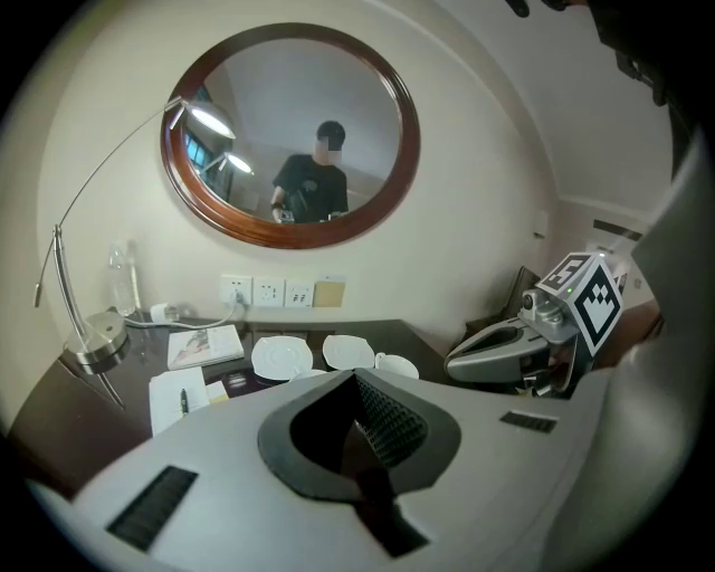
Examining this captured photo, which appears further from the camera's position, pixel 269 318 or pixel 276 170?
pixel 269 318

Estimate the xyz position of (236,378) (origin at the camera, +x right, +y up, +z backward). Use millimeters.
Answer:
(-243, -197, -282)

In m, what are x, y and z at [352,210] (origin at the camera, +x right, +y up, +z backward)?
(-0.004, 0.220, -0.486)

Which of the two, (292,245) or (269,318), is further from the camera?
(269,318)

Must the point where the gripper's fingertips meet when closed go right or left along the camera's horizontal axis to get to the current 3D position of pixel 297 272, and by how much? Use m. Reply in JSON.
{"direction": "left", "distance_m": 0.178}

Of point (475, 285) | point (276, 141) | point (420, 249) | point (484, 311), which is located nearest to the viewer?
point (276, 141)

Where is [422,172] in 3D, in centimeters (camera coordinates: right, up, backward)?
(26.2, 42.0, -54.8)

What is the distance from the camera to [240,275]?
1.418 ft

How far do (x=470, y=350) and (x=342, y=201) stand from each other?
0.471 metres

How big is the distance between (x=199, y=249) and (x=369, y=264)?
0.527m

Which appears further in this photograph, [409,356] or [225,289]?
[409,356]

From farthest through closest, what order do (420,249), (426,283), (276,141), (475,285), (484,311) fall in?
(484,311), (475,285), (426,283), (420,249), (276,141)

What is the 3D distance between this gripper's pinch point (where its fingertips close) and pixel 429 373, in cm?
42.7

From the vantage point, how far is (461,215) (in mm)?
701

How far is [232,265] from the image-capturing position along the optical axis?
41.5 cm

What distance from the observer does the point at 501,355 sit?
11.6 centimetres

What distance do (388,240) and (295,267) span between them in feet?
1.086

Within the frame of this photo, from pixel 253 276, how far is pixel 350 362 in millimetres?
363

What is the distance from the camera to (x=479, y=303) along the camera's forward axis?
1077 mm

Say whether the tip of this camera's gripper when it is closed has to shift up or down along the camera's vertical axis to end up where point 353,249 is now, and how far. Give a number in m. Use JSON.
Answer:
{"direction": "up", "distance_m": 0.164}

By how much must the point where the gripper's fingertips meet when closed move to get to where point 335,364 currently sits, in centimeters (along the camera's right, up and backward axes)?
(-5.2, -14.8, -28.0)

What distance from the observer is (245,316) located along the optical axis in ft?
1.550

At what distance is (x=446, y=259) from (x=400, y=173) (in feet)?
1.498

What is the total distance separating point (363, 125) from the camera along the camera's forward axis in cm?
40.9

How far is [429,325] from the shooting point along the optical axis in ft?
2.859

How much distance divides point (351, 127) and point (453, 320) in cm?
110.4

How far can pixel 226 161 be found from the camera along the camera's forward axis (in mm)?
312
